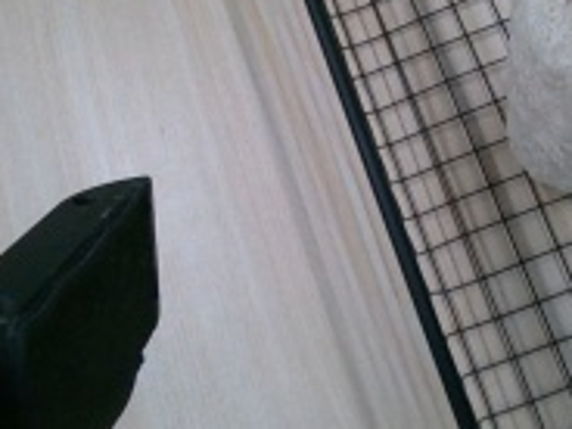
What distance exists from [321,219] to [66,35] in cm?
12.5

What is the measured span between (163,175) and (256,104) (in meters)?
0.042

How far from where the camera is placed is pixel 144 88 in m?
0.254

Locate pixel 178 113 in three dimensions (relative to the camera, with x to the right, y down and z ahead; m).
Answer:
(-0.039, -0.037, 0.250)

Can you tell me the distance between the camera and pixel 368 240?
0.226 metres

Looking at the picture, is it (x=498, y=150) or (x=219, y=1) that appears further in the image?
(x=219, y=1)

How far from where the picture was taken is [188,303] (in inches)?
9.35

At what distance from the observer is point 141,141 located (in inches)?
9.88

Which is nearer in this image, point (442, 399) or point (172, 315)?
point (442, 399)

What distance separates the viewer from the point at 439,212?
8.74 inches

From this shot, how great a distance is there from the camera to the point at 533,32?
143mm

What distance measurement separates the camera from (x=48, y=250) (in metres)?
0.079

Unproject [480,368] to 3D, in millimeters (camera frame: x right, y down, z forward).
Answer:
(61, 48, 210)

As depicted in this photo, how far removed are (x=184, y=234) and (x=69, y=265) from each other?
166 mm

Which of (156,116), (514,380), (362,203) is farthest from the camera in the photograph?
(156,116)

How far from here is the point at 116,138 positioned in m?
0.254

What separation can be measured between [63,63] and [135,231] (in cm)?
19.4

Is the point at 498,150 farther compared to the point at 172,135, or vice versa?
the point at 172,135

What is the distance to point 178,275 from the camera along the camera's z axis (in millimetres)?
240

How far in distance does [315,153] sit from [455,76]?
5.5 centimetres

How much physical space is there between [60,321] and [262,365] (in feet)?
0.527

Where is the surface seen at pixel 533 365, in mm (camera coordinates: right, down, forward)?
(77, 47, 207)

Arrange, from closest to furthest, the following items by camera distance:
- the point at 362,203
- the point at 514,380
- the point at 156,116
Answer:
the point at 514,380 < the point at 362,203 < the point at 156,116
